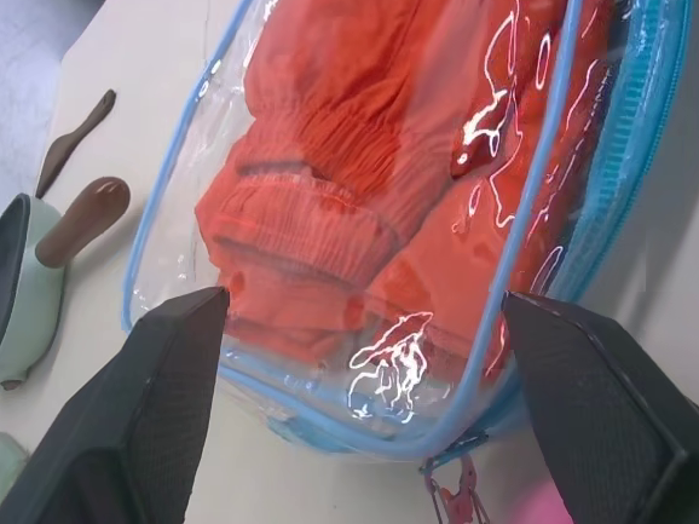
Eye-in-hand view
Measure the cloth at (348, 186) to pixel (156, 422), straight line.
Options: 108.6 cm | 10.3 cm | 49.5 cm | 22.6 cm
10.3 cm
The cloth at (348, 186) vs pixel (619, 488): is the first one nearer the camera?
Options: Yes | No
No
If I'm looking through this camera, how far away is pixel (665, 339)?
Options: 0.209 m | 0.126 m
0.126 m
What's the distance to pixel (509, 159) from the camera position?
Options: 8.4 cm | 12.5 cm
12.5 cm
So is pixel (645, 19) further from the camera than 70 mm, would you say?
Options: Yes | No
Yes
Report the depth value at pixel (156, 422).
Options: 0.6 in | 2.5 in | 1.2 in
2.5 in
